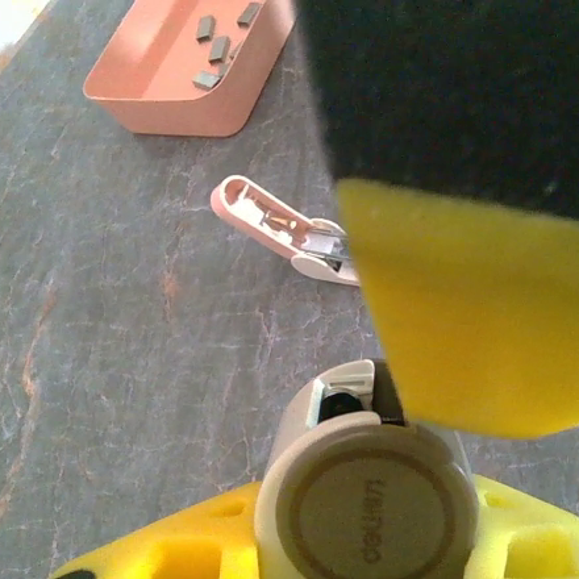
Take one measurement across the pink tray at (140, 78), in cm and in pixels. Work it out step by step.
True span ~ 14.0 cm
Edges: (92, 68), (271, 68)
Span in pixels = 271 - 92 = 179 px
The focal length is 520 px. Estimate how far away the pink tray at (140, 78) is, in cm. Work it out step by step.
Depth = focal length * true span / span in pixels = 520 * 14.0 / 179 = 40.7 cm
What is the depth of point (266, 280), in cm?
32.3
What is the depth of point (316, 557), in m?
0.06
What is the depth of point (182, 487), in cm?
28.0
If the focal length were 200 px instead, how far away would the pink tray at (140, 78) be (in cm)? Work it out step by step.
Depth = focal length * true span / span in pixels = 200 * 14.0 / 179 = 15.6 cm
